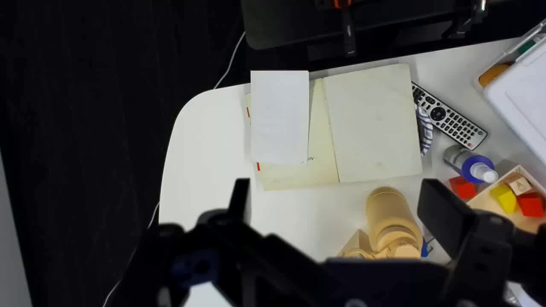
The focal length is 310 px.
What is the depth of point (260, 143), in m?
0.731
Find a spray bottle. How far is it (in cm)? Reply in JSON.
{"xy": [469, 162], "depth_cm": 56.2}
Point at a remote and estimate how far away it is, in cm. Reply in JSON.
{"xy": [448, 115], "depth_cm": 65.5}
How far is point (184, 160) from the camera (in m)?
0.815
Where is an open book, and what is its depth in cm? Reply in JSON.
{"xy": [376, 123], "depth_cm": 67.4}
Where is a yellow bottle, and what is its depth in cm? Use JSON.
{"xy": [388, 213], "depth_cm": 58.0}
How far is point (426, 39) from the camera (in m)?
0.677
